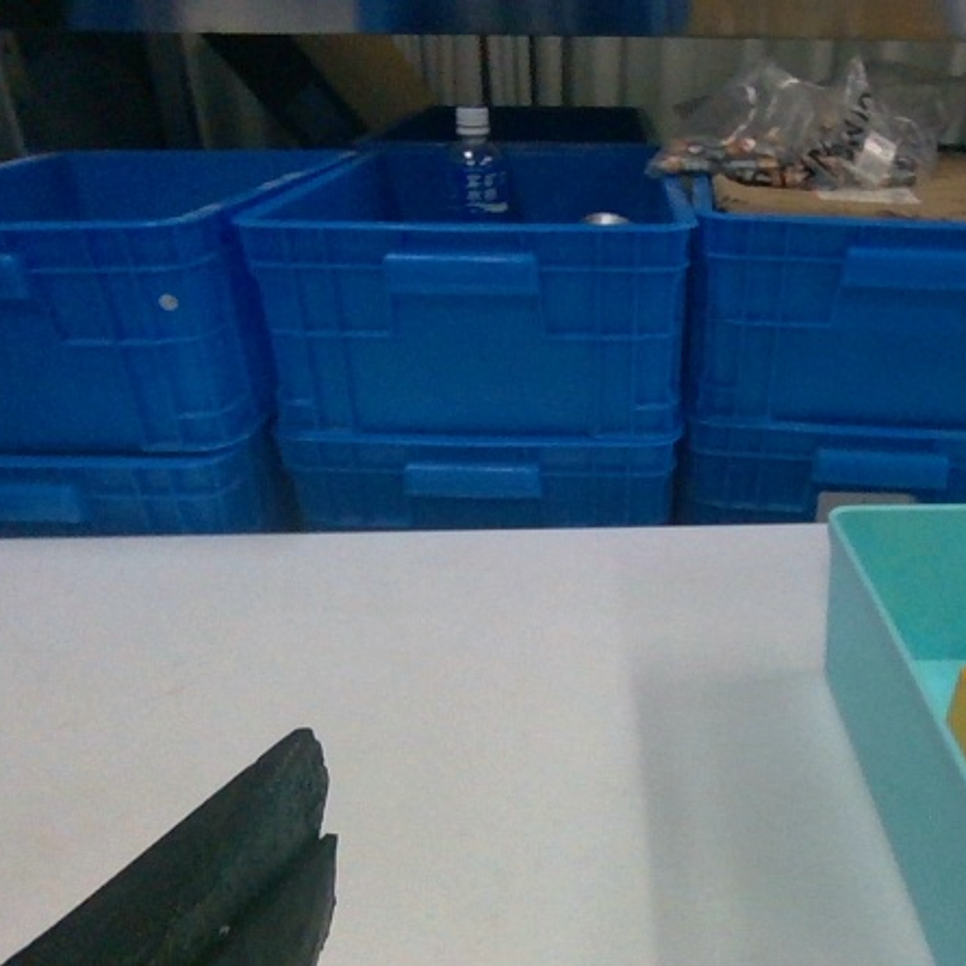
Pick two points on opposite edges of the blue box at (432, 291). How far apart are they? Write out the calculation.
Real span ≈ 29.0 cm
Endpoints: (263, 291), (682, 291)
Apparent span = 682 - 263 = 419 px
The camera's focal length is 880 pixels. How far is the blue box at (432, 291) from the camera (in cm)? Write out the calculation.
Depth = focal length · real span / apparent span = 880 · 29.0 / 419 = 60.9 cm
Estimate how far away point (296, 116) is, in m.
1.321
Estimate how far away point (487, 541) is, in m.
0.627
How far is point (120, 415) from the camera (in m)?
0.604
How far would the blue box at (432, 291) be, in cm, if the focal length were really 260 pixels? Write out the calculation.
Depth = focal length · real span / apparent span = 260 · 29.0 / 419 = 18.0 cm
